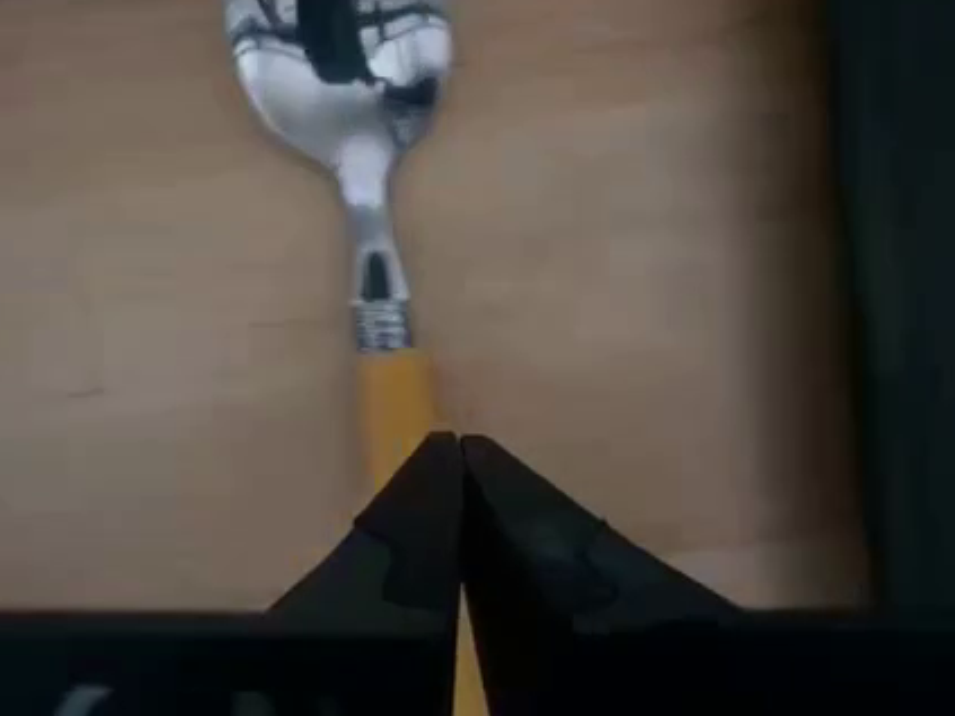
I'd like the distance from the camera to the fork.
I can't tell, because I don't see any fork.
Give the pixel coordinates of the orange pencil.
I can't tell, because I don't see any orange pencil.
